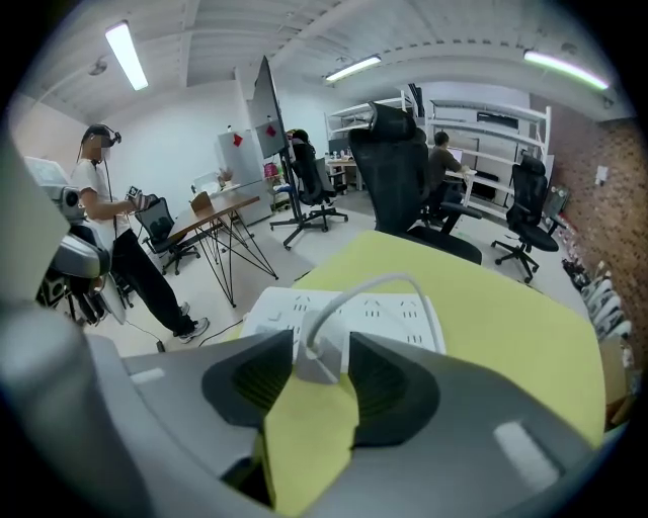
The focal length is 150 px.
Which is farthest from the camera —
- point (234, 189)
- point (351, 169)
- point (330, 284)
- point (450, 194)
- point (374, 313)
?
point (351, 169)

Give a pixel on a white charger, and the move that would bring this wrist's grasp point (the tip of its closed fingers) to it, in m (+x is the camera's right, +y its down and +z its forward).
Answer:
[318,357], offset (0.003, 0.039, 0.018)

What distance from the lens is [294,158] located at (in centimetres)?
146.4

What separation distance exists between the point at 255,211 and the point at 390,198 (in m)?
2.39

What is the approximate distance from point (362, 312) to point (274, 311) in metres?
0.10

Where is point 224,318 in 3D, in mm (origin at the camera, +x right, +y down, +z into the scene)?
(-803, 499, 1059)

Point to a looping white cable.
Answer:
[377, 285]

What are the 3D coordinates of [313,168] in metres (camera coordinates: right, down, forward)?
(-0.107, -0.975, 1.532)

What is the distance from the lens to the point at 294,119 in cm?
252.4

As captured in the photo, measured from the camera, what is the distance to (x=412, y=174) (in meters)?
0.69

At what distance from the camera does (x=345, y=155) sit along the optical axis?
8.246ft

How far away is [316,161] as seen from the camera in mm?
1486

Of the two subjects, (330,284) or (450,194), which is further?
(450,194)

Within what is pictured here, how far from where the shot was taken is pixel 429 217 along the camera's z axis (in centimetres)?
160.5

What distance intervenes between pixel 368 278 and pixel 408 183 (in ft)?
2.37

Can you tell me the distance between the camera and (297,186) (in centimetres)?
174.7

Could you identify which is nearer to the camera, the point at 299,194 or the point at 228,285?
the point at 228,285

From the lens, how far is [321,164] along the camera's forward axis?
150.3cm

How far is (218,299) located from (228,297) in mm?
236
